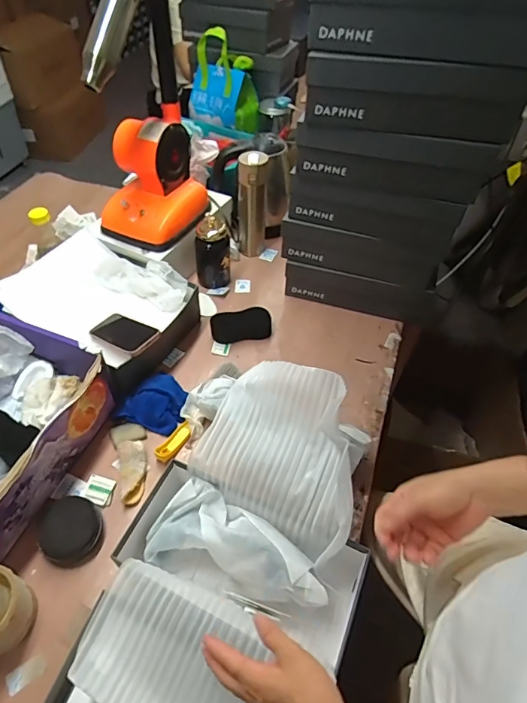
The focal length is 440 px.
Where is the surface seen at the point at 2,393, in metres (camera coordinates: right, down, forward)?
(-0.458, 0.074, 0.726)

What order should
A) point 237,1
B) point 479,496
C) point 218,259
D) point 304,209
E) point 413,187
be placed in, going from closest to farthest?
point 479,496
point 413,187
point 304,209
point 218,259
point 237,1

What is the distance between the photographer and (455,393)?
1402 millimetres

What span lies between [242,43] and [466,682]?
4.764ft

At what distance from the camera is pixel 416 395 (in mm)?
1465

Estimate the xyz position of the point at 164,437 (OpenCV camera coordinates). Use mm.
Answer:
(-178, 152, 761)

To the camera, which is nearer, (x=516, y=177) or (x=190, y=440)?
(x=190, y=440)

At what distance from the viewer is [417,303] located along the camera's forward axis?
945 mm

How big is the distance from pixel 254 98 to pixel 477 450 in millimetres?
1204

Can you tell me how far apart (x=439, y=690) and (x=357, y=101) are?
28.64 inches

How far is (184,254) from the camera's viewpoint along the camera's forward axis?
976 millimetres

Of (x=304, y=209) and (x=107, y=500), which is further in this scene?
(x=304, y=209)

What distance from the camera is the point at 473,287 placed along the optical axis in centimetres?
109.8

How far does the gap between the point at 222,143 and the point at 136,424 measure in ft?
2.64

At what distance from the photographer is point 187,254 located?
977 mm

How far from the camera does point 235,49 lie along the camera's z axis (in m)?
1.26

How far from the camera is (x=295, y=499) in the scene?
0.60m

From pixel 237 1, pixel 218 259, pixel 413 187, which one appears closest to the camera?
pixel 413 187

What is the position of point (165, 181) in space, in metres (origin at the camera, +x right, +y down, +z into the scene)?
(-0.206, -0.351, 0.899)

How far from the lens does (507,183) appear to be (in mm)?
940

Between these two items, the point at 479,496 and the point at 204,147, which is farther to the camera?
the point at 204,147

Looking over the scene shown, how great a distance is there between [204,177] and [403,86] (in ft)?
1.85

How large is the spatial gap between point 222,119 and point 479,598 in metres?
1.26
